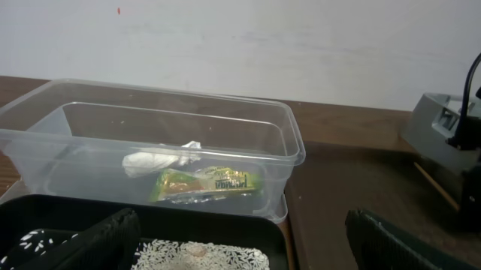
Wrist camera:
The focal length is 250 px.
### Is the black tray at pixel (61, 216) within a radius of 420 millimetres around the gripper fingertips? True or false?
true

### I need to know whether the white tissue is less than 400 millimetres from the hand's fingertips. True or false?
true

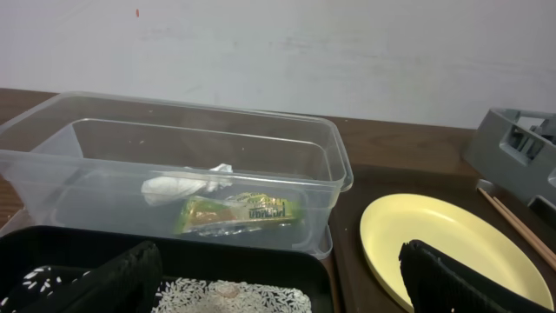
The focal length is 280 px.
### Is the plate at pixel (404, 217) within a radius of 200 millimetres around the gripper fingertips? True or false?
false

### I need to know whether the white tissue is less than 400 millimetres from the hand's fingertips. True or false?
true

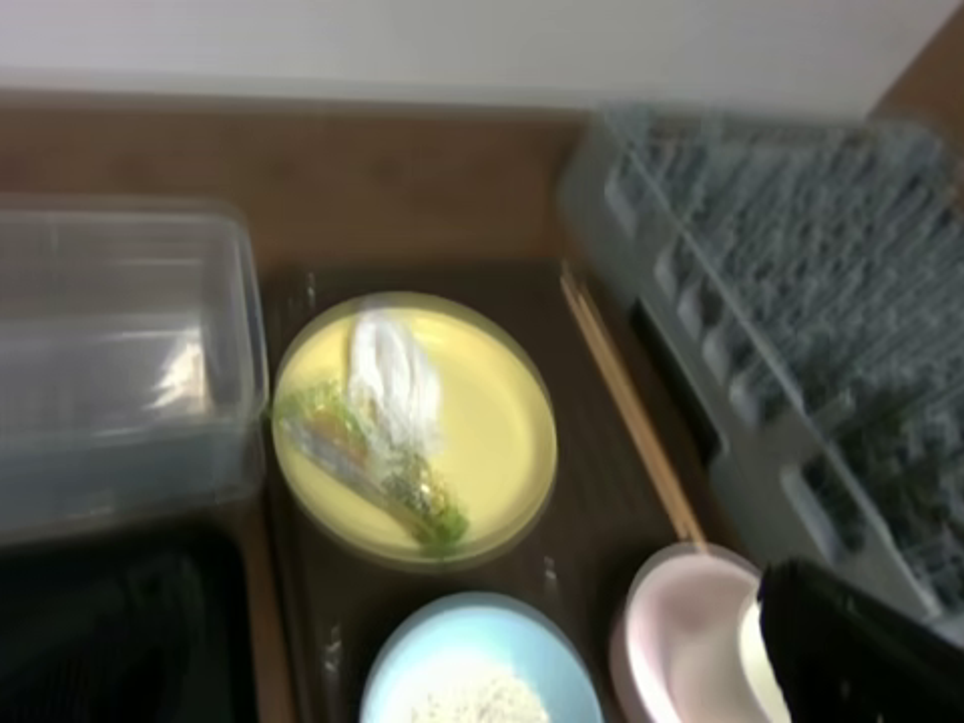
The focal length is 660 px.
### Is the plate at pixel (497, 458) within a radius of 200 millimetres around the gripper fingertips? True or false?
false

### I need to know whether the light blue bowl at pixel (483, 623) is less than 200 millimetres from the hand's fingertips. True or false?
false

